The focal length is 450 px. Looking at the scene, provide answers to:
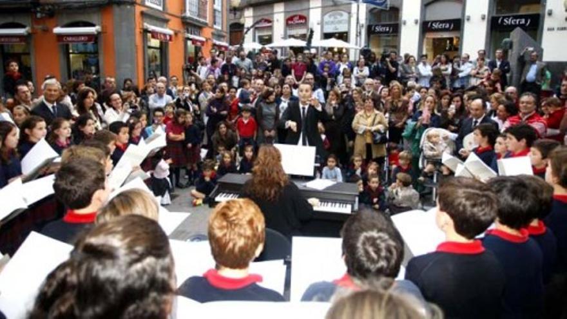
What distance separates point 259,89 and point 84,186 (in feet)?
24.1

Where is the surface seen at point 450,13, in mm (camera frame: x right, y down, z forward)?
(7485, -6544, 20234)

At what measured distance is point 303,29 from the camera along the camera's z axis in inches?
1138

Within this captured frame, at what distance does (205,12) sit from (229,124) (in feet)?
47.3

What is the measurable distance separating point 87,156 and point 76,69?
12.9 meters

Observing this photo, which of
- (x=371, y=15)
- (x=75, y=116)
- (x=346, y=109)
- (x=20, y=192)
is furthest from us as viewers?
(x=371, y=15)

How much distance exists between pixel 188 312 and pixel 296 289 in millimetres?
703

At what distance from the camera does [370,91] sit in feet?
30.1

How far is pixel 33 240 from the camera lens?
2020 mm

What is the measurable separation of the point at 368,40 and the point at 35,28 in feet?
52.1

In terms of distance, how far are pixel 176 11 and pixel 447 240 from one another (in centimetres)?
1748

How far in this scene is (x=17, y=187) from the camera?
289 cm

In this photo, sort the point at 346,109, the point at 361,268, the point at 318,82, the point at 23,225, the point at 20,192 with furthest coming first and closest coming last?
the point at 318,82, the point at 346,109, the point at 23,225, the point at 20,192, the point at 361,268

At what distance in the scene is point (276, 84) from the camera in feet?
32.7

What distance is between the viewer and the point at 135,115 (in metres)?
6.64

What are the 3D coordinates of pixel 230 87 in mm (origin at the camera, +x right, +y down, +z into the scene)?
(-1267, -1705, 10734)

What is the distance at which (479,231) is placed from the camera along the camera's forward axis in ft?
6.66

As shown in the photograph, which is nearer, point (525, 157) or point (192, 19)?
point (525, 157)

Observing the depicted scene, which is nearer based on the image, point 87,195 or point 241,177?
point 87,195

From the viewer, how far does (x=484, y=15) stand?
18891 mm

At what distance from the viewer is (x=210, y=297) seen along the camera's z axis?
182cm

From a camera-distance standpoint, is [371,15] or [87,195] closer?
[87,195]

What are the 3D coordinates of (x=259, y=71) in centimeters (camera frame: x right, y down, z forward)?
(-66, -246, 1262)
